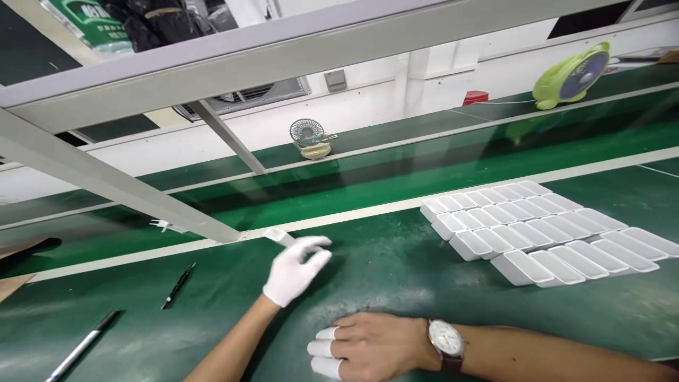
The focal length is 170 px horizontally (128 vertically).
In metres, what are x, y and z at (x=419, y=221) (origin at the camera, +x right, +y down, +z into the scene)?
(0.196, 0.099, 0.423)

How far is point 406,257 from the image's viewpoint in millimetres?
355

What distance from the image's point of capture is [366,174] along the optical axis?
1.487 m

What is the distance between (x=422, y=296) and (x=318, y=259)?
8.12 inches

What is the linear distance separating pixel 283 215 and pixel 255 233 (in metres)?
0.105

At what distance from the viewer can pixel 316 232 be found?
1.510 feet

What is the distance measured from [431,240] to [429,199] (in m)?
0.128

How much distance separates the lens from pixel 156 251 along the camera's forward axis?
50.8 cm

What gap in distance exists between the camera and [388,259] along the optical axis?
0.357 meters

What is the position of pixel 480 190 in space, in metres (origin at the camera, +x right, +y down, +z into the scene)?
(0.340, -0.007, 0.408)

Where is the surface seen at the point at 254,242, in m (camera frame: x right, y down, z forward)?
(-0.249, 0.190, 0.472)

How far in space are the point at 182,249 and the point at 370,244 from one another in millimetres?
567

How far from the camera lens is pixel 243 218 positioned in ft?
1.890

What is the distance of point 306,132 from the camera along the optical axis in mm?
741

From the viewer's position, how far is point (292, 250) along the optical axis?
0.961 feet

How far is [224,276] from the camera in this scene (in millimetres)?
406
